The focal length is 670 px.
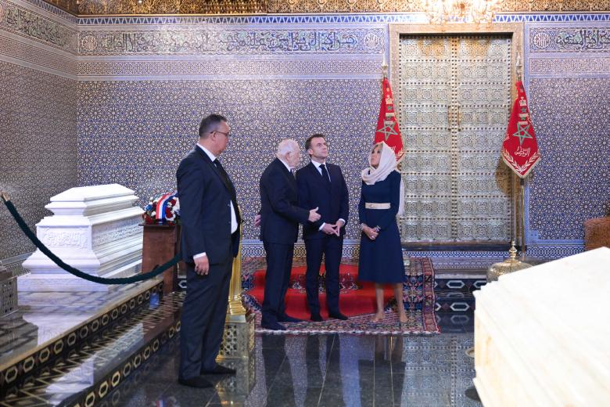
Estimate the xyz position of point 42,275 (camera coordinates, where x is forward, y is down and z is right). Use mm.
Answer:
(5996, 643, -2333)

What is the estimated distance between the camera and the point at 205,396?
385 centimetres

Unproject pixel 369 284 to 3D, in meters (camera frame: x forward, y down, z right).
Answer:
(6.77, 0.81, 0.65)

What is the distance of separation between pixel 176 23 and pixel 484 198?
4.25m

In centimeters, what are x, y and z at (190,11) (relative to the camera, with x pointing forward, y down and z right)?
(806, -230, -137)

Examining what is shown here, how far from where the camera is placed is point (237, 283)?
4.61 metres

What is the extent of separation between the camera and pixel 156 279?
6.19 meters

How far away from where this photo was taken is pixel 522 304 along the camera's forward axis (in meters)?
2.12

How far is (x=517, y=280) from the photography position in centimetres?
239

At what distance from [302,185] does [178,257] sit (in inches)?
66.8

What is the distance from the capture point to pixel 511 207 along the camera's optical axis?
805 cm

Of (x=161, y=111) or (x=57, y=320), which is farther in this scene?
(x=161, y=111)

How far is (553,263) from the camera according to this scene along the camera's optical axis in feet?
8.23

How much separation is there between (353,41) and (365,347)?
4.21m

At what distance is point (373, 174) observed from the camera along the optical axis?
18.8ft

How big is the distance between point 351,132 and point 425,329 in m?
3.08

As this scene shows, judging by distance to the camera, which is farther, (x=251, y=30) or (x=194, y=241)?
(x=251, y=30)

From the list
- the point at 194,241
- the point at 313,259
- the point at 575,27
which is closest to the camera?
the point at 194,241

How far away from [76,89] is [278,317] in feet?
13.6

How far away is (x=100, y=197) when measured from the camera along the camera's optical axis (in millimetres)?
6734

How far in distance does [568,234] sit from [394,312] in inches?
116

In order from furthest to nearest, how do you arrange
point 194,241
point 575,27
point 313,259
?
1. point 575,27
2. point 313,259
3. point 194,241
